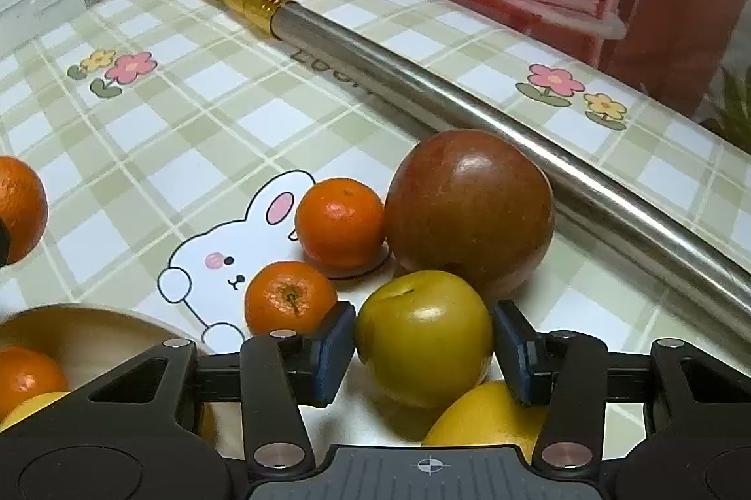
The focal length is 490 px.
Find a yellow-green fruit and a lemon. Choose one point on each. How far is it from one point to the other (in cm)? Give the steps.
Yellow-green fruit: at (422, 329), depth ~ 12.9 cm
Lemon: at (485, 417), depth ~ 11.7 cm
Gap in the image plane ~ 2.7 cm
Depth gap = 12.9 - 11.7 = 1.2 cm
Straight-line distance = sqrt(gap in the image plane**2 + depth gap**2) = sqrt(2.7**2 + 1.2**2) = 3.0 cm
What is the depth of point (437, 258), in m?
0.17
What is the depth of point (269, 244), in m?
0.21
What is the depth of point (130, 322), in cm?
14.8
